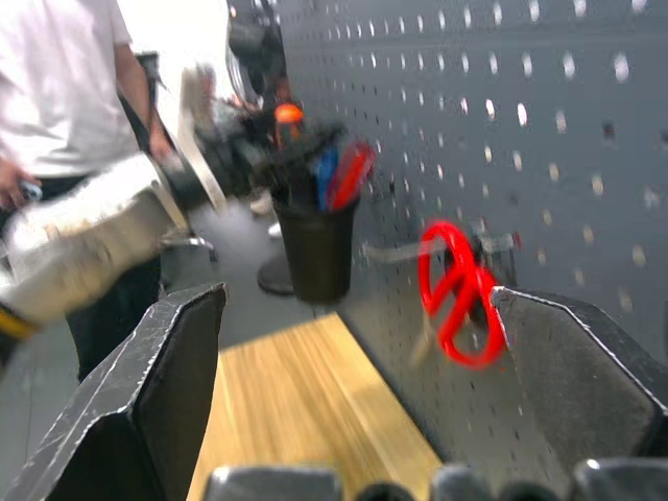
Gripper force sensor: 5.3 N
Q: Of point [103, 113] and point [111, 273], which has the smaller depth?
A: point [111, 273]
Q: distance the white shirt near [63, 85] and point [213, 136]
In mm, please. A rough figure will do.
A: 923
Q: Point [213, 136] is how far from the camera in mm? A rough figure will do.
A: 311
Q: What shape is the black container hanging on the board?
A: It is shaped like a round cup that narrows slightly toward the bottom.
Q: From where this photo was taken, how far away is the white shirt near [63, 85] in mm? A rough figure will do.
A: 978
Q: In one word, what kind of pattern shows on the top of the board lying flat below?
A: Woodgrain
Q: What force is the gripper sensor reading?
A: The gripper force sensor reads 5.3 N.
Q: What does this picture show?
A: A wrist camera view shows dark gripper fingers near a grey wall panel with red-handled scissors and a black cup of tools, with a wooden board below and another robot arm and a person in a white shirt to the left.
